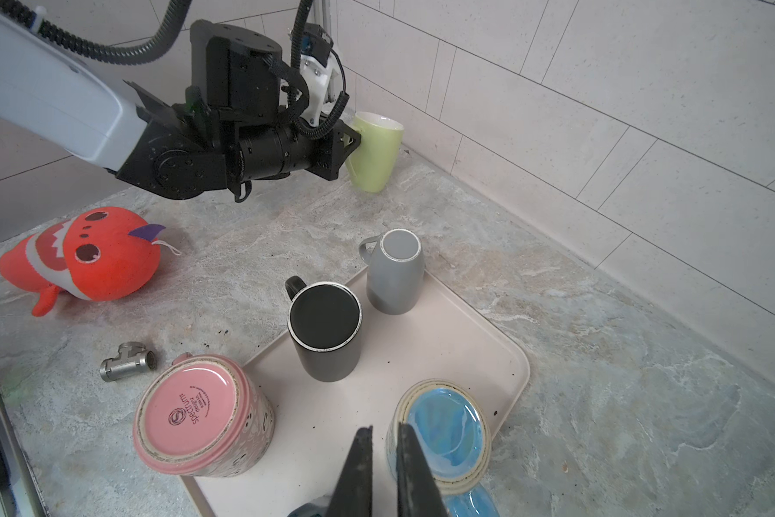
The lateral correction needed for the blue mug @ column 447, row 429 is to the right.
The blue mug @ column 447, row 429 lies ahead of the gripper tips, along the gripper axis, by 10.4 centimetres.
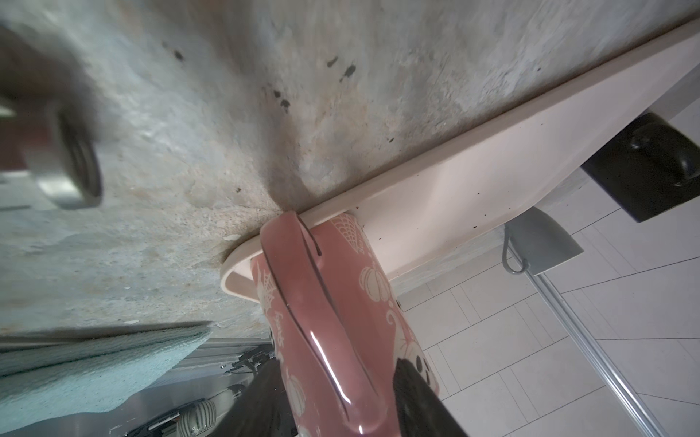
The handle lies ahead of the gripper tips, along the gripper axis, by 1.0 centimetres.
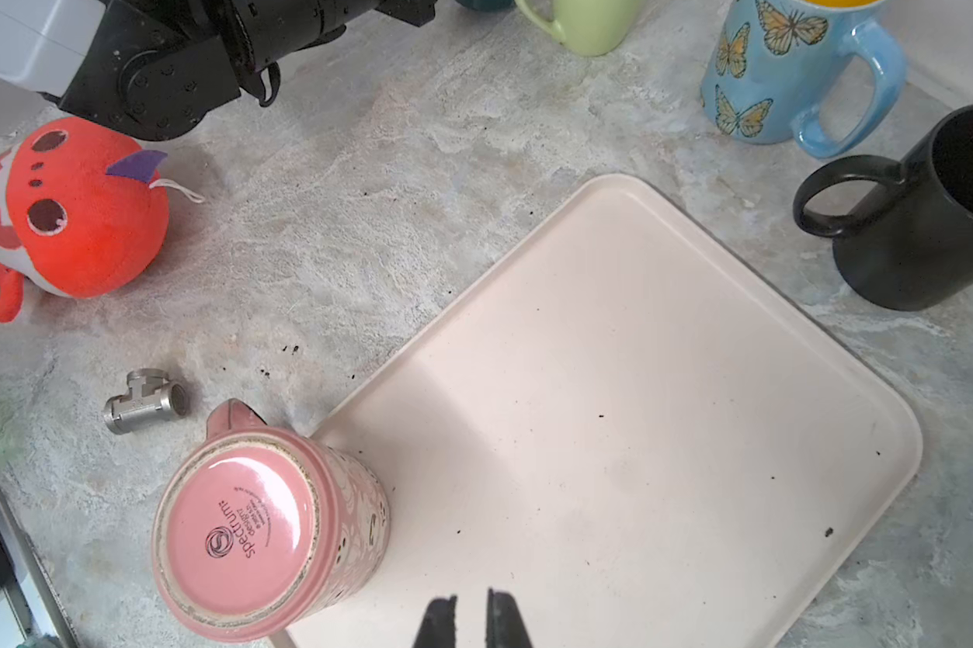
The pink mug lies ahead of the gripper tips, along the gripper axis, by 11.1 centimetres.
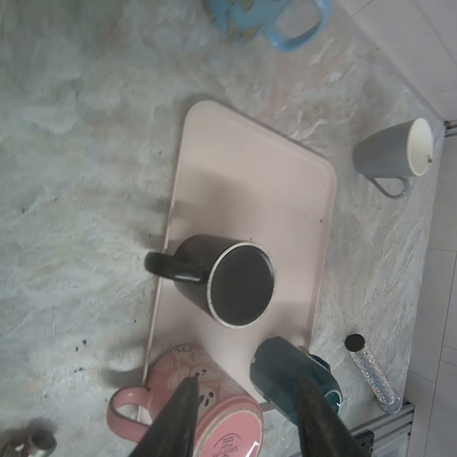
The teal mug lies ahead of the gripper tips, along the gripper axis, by 17.1 centimetres.
